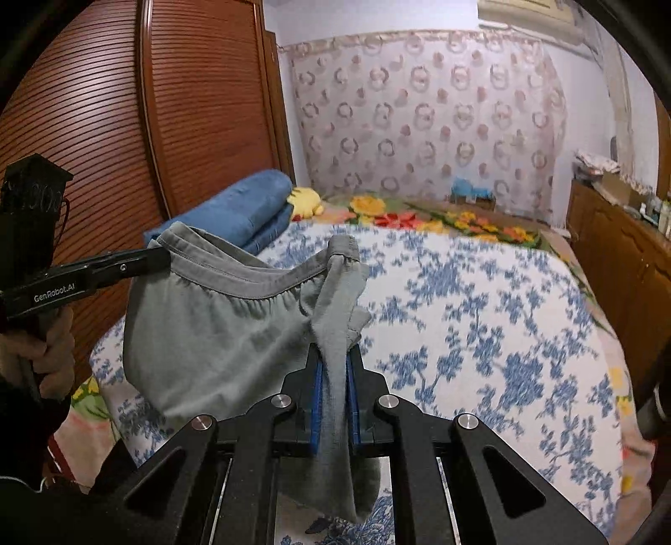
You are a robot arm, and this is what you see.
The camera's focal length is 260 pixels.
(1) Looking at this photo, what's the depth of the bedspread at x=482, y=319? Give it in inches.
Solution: Around 10.6 inches.
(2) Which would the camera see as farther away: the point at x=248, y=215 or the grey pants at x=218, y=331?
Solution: The point at x=248, y=215.
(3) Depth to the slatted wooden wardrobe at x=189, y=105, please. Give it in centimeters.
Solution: Around 66.6 centimeters.
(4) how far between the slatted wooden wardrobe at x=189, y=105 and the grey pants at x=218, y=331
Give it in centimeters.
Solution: Around 97.3 centimeters.
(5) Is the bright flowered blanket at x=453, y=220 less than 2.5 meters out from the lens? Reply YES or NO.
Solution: YES.
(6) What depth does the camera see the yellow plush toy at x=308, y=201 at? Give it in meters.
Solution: Around 1.195 meters.
